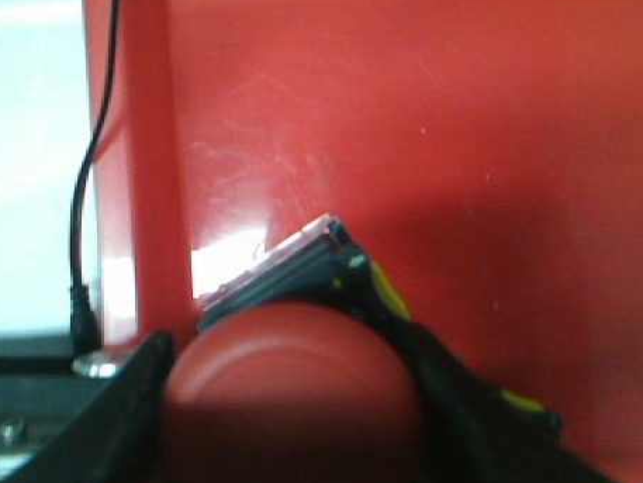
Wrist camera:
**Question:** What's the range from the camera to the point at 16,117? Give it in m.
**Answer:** 0.257 metres or so.

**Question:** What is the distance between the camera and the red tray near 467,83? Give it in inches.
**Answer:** 10.1 inches, roughly.

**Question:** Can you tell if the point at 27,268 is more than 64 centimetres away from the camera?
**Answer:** No

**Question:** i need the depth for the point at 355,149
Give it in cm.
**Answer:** That's 25.6 centimetres.

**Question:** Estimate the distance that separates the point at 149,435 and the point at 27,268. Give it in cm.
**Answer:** Best guess: 19.0 centimetres.

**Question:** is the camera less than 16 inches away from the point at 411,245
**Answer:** Yes

